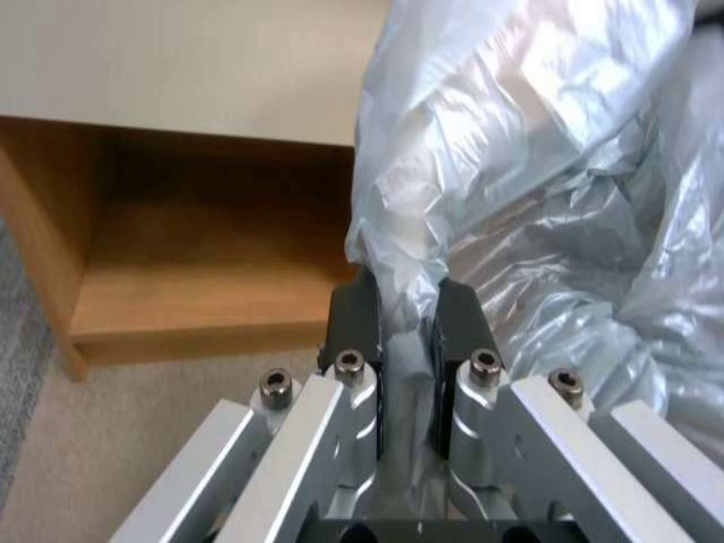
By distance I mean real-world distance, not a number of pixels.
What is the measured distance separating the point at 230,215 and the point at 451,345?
54.0 cm

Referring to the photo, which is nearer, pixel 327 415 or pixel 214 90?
pixel 327 415

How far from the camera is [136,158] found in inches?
23.72

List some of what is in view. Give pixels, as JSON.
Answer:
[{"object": "garbage bag", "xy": [544, 188]}]

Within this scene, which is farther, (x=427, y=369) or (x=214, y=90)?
(x=214, y=90)

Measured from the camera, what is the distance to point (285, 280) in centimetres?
53.3

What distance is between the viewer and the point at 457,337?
4.06 inches

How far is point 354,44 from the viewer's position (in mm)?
306

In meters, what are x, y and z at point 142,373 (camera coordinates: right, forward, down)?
(-0.287, 0.478, 0.101)

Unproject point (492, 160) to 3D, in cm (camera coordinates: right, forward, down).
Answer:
(4.5, 12.7, -2.9)

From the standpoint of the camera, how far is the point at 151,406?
45.8 cm

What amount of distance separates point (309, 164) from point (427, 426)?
0.635 metres

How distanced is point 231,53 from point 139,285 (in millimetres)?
296

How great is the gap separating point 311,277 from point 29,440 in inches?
14.08

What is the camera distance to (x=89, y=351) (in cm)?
43.7

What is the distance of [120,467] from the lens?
0.413 metres

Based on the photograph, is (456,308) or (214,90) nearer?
(456,308)

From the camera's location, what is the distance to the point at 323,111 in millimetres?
334
